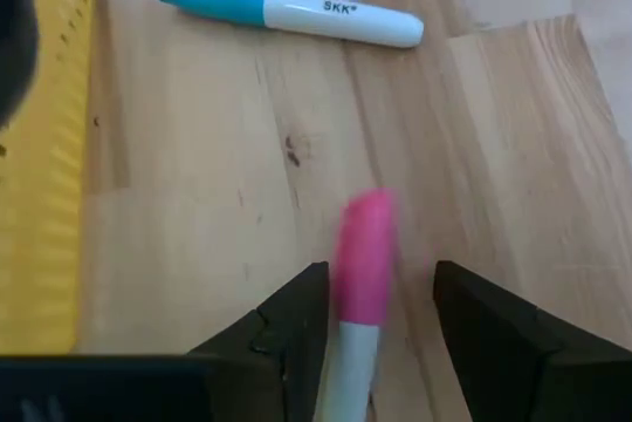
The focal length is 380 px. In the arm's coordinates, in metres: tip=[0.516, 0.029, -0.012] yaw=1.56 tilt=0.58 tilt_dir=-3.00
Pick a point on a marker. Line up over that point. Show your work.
Marker: pixel (361, 281)
Going straight down, the gripper lands at: (386, 280)
Gap right in the image ≈ -0.007 m
Gap up in the image ≈ -0.001 m
Image right, in the arm's axes = (cos(yaw), sin(yaw)) = (cos(1.56), sin(1.56)) = (0.011, 1.000)
Image up, in the arm's axes = (-sin(yaw), cos(yaw)) = (-1.000, 0.011)
Move = gap right × image right + gap up × image up = -0.007 × (0.011, 1.000) + (-0.001) × (-1.000, 0.011) = (0.001, -0.007) m
New position = tip + move = (0.516, 0.029) + (0.001, -0.007) = (0.517, 0.022) m
Length of the move = √(0.001² + (-0.007)²) = 0.007 m
Lined up to begin with (within 0.02 m)? 0.007 < 0.02, so yes
